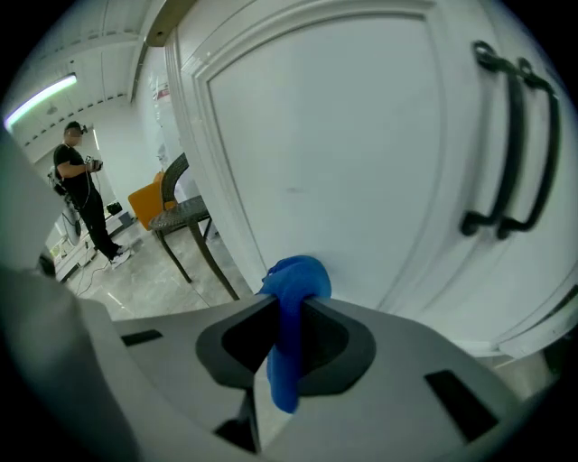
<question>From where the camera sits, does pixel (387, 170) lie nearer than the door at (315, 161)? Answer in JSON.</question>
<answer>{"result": true}</answer>
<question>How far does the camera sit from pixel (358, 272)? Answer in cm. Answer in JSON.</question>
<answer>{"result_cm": 13.6}</answer>
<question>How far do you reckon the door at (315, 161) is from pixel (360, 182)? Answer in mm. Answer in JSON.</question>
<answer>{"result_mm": 37}</answer>
